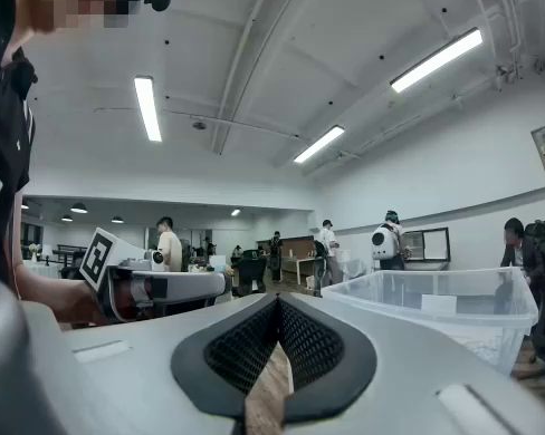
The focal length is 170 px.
Find the distance between the spot at pixel (x=352, y=179) and the camera. Answer in centimetres. Answer in JSON.
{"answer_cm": 373}

Is the spot at pixel (x=316, y=113) more distant from the camera than 120 centimetres? Answer in JSON.
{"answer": true}

Estimate the real-world distance between the spot at pixel (x=316, y=113) and the spot at pixel (x=228, y=65). Answer in centimetres. Answer in JSON.
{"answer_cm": 168}

i need the depth for the spot at pixel (x=214, y=261)
Answer in centimetres. Answer in JSON.
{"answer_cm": 340}

If I'm looking through this camera, how far away is the spot at pixel (x=228, y=65) in centimetres? Answer in JSON.
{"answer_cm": 174}

Please compare the spot at pixel (x=404, y=105) and the spot at pixel (x=395, y=176) and say which is nearer to the camera. Answer in JSON.
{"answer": "spot at pixel (x=404, y=105)"}

Looking at this photo, what's the depth of the spot at pixel (x=357, y=104) in centimetres? Answer in JSON.
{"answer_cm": 202}

